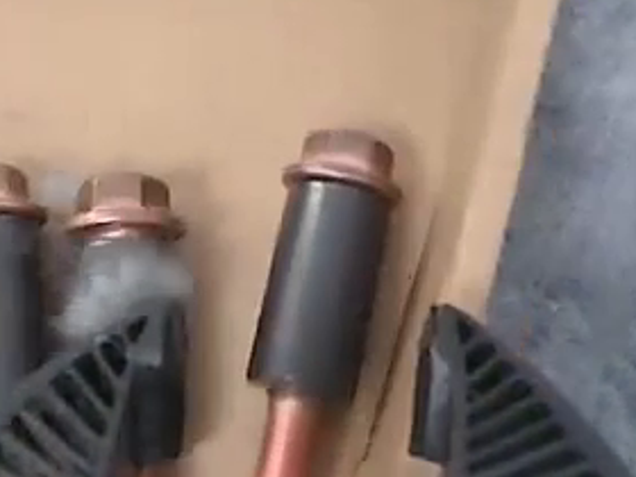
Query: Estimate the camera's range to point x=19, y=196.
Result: 17.4 cm
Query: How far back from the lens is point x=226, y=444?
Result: 17.5 cm
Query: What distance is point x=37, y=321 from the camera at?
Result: 17.2 cm
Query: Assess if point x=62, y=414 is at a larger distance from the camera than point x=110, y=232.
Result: no
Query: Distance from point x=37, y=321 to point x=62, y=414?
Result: 7.1 cm
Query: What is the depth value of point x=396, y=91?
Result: 19.3 cm
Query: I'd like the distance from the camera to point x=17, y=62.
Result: 19.5 cm
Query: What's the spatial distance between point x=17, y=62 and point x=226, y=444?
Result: 8.3 cm
